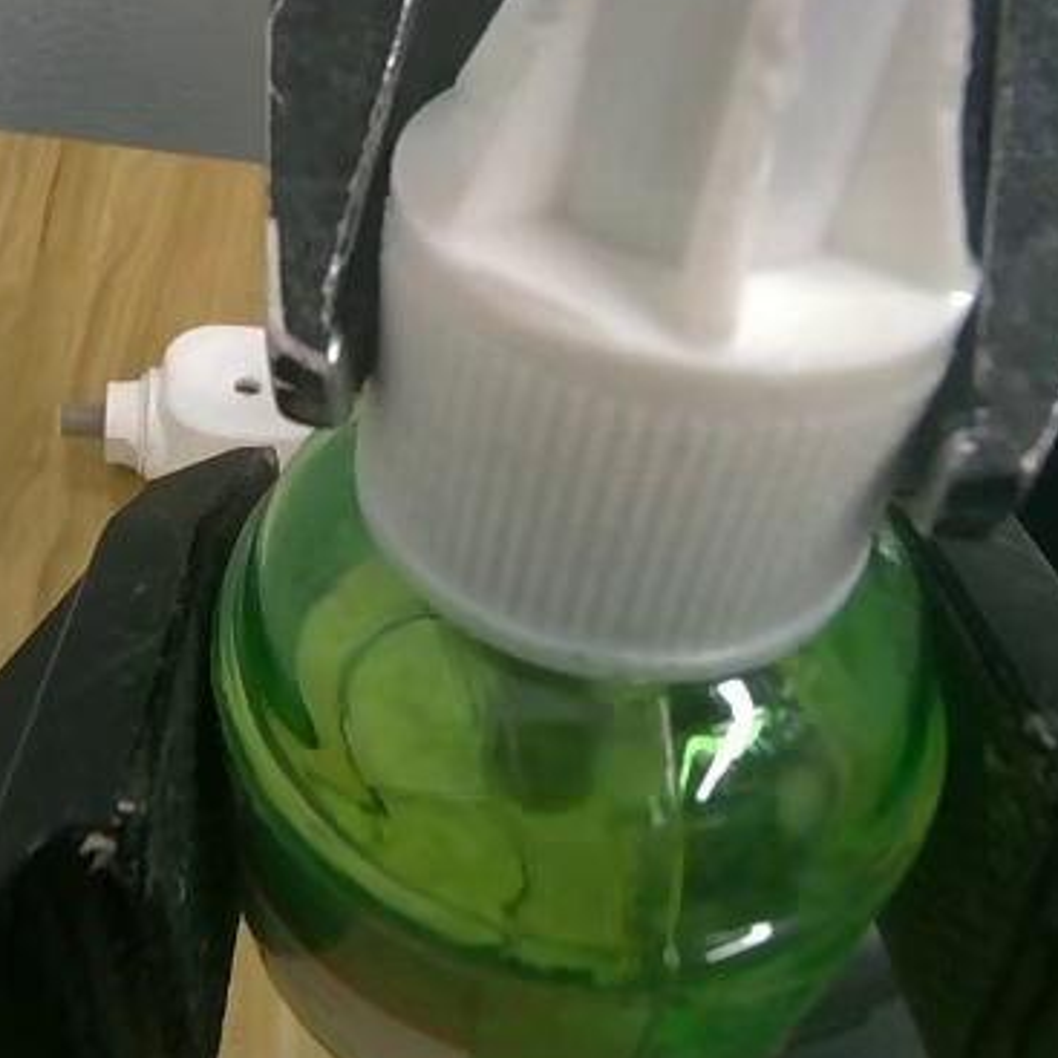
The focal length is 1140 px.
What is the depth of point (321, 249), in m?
0.059
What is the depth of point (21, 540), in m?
0.337
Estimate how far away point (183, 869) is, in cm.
6.2
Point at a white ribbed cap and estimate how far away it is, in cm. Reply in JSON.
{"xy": [624, 272], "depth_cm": 5.2}
